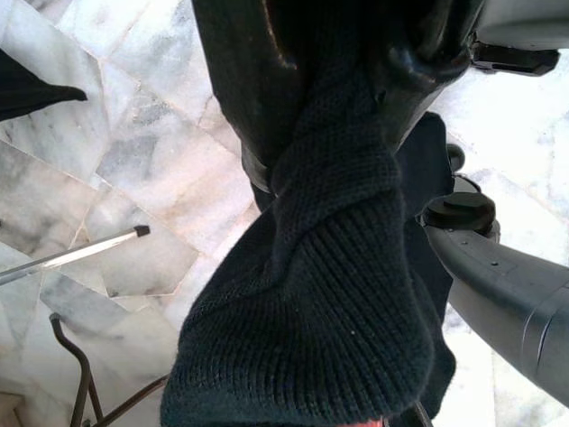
quick q: point (12, 27) farther from cam than point (549, 275)? Write 1 for yes and 0 for no.
1
I'm wondering how far point (234, 319) is from point (549, 275).
28.6 centimeters.
Can you measure point (17, 217) to point (504, 260)?
107.0 centimeters.
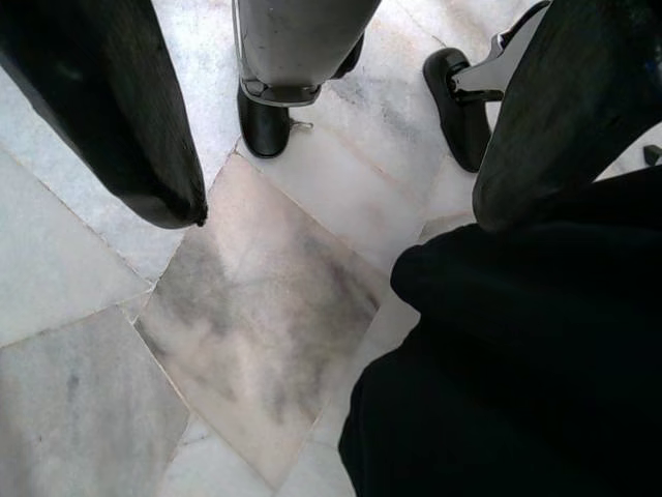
I'm wondering how far point (246, 85) is from point (213, 333).
35.2 centimeters.
Can you measure point (154, 427) to point (294, 145)?
45.5 centimeters.
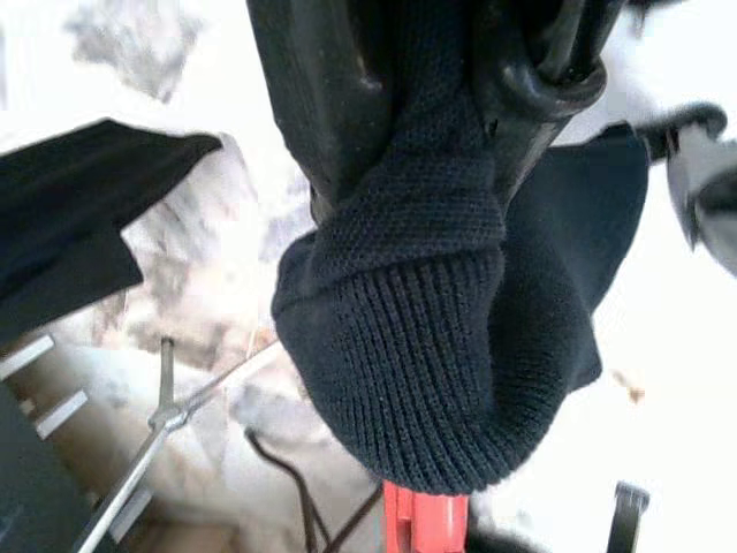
I'm wondering how far point (651, 393) is from point (129, 396).
122.3 centimeters.
Can you measure point (347, 404) to point (525, 514)?
123.3 centimeters.
